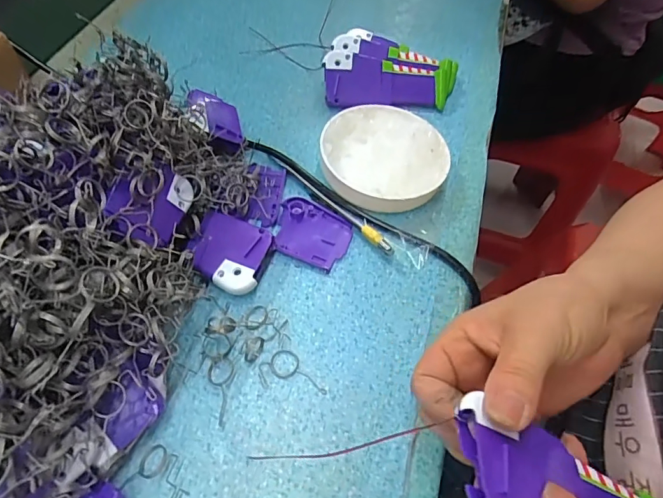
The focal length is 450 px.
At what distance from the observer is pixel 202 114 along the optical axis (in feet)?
1.168

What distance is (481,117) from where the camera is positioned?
0.449m

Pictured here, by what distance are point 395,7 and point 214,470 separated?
20.37 inches

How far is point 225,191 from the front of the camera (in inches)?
12.99

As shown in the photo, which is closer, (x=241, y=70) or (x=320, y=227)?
(x=320, y=227)

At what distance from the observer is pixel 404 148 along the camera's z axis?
38.0 cm

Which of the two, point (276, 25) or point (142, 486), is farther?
point (276, 25)

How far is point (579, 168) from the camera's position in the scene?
882 millimetres

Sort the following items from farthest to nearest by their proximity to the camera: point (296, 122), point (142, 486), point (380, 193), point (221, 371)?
point (296, 122), point (380, 193), point (221, 371), point (142, 486)

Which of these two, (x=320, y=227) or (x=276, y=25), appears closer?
(x=320, y=227)

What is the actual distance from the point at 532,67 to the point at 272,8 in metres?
0.414

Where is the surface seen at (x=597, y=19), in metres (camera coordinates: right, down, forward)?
(0.368, -0.319, 0.636)

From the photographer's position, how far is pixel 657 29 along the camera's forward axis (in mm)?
704

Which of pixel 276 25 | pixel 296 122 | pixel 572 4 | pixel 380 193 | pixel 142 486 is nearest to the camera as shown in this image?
pixel 142 486

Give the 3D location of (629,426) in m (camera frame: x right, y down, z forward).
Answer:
(0.170, 0.101, 0.270)

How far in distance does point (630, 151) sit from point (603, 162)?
870 mm

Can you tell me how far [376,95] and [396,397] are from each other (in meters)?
0.281

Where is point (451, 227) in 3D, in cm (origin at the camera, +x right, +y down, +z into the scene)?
(9.7, -1.7, 36.9)

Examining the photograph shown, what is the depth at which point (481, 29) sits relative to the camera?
53.4 centimetres

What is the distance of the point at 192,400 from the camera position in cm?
27.9

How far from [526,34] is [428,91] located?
36.1 cm

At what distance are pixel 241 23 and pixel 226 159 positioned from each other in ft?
0.683

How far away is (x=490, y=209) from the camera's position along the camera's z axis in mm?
1338
